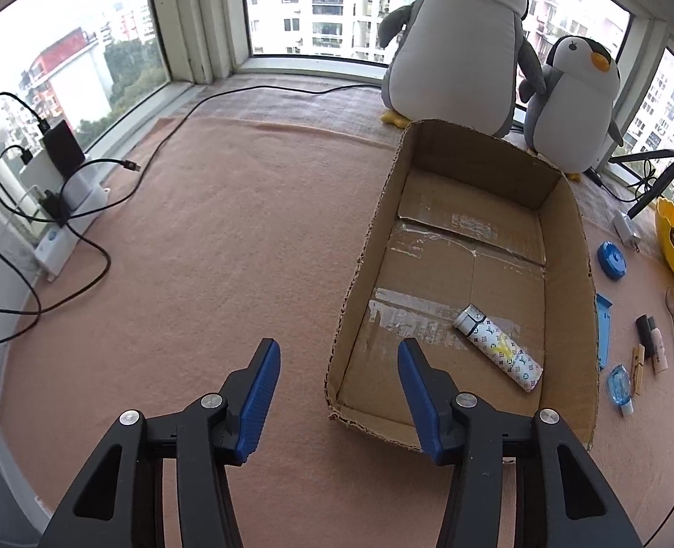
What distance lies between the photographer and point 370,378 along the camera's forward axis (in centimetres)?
18.0

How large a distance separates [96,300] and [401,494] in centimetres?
30.1

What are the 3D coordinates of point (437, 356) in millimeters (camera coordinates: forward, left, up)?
(187, -69, -57)

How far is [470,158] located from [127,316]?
0.351 m

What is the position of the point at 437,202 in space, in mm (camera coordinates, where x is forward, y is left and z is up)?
(254, -94, 67)

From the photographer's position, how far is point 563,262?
0.196 m

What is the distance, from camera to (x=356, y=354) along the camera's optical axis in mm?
188

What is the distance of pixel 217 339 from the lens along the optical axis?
0.645 ft

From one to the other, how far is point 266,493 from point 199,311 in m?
0.142

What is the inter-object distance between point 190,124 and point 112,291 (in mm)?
266

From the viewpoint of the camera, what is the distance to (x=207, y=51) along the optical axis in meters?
0.368

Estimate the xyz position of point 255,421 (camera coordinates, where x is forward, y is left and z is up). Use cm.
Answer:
(8.0, 2.5, -4.6)

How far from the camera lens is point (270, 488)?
147mm

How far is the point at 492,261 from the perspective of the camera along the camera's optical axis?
228 mm

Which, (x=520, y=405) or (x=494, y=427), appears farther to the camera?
(x=520, y=405)

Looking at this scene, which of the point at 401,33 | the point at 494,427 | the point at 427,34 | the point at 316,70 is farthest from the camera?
the point at 316,70

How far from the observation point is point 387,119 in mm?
333

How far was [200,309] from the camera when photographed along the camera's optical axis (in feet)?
0.681

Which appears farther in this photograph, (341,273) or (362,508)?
(341,273)

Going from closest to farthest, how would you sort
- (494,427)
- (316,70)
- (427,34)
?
1. (494,427)
2. (427,34)
3. (316,70)

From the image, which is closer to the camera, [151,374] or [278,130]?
[151,374]

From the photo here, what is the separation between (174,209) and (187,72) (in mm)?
340

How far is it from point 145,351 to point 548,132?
50.6 centimetres
